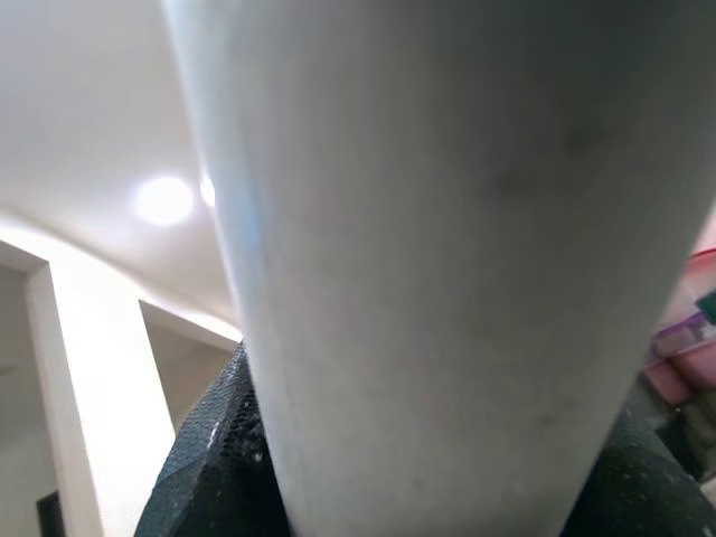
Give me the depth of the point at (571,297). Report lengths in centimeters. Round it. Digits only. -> 5
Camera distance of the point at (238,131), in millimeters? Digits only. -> 49
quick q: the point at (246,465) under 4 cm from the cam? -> No
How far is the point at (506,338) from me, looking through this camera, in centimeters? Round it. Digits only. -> 5
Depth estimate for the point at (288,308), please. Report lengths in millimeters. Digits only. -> 56
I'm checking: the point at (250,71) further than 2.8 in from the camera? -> No
